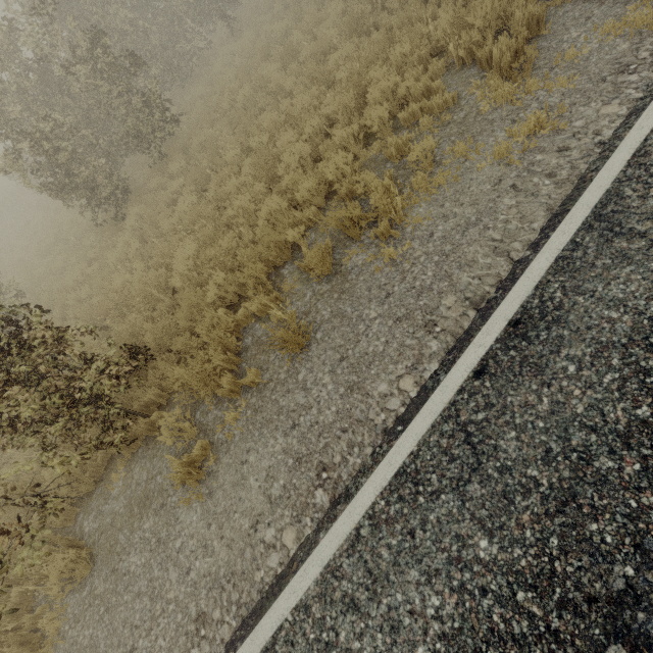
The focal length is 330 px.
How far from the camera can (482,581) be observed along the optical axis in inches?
90.7

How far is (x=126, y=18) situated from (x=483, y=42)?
44.6ft

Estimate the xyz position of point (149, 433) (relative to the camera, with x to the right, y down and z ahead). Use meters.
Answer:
(-2.73, 1.65, 5.04)

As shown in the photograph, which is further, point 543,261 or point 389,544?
point 543,261

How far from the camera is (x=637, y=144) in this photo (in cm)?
328

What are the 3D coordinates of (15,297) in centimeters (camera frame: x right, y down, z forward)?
(-938, -88, 986)

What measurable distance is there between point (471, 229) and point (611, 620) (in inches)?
141

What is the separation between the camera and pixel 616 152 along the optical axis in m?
3.36

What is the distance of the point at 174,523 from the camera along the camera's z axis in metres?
4.16

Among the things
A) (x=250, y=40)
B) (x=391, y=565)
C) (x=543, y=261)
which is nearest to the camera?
(x=391, y=565)

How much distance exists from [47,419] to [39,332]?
124 cm

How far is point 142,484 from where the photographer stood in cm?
480

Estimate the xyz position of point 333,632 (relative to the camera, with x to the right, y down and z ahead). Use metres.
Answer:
(0.05, 2.46, 2.63)

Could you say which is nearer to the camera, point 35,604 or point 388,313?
point 388,313

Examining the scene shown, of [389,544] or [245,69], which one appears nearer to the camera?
[389,544]

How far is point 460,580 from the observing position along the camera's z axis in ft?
7.77

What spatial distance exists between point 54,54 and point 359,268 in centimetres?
1205

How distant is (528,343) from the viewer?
2910 millimetres

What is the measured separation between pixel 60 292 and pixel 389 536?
40.5 feet

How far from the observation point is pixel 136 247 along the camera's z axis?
863 centimetres

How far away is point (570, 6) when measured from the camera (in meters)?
4.97

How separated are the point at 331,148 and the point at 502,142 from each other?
3201 millimetres

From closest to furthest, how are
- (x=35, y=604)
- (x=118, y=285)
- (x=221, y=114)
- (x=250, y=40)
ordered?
(x=35, y=604) < (x=118, y=285) < (x=221, y=114) < (x=250, y=40)
